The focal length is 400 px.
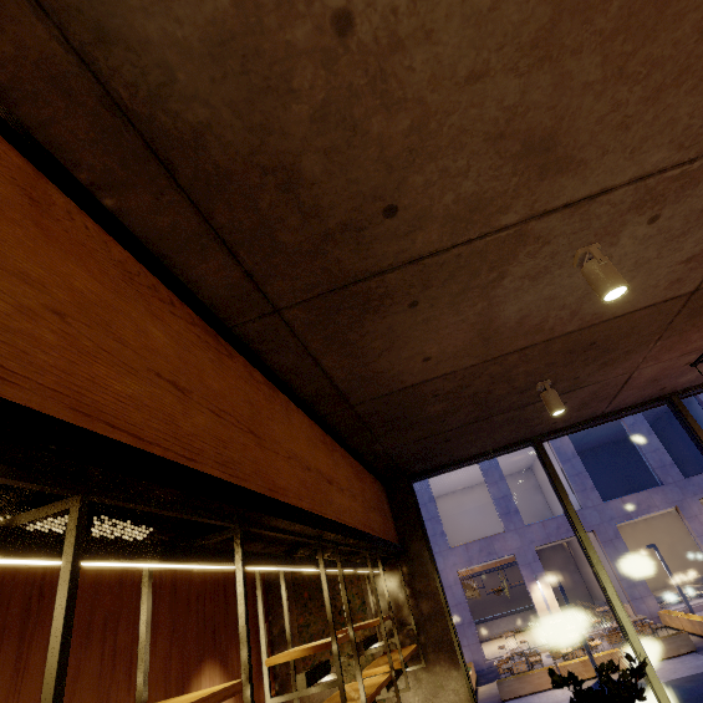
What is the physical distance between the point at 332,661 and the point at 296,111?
20.1 feet

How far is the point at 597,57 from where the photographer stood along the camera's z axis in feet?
4.79

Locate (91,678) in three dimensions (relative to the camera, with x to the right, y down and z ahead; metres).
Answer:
(-1.93, 2.45, 3.06)

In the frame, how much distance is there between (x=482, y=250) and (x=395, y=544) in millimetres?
4072

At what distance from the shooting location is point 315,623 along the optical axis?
17.8 feet

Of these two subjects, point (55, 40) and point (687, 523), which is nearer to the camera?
point (55, 40)

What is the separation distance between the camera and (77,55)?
3.85 ft

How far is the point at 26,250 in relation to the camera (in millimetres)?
1205

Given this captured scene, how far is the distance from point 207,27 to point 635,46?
152cm

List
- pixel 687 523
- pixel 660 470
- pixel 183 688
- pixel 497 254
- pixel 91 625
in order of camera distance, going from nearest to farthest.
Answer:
1. pixel 497 254
2. pixel 91 625
3. pixel 183 688
4. pixel 687 523
5. pixel 660 470

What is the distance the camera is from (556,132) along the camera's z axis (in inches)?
66.3

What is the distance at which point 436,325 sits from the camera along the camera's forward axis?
2733mm

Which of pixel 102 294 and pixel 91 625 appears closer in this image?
pixel 102 294

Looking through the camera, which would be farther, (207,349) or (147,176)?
(207,349)

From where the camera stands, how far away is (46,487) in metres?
1.07

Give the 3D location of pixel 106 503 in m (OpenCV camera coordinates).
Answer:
(-0.75, 0.47, 1.26)

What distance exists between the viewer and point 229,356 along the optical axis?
2290 mm

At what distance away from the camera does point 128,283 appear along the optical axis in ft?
5.32

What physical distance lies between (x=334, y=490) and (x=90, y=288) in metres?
2.53

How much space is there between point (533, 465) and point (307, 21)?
99.9 feet

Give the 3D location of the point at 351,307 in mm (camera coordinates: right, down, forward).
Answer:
(5, -259, 2380)

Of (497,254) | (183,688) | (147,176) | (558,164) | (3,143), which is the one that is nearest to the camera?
(3,143)

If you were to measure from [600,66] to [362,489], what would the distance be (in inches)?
160
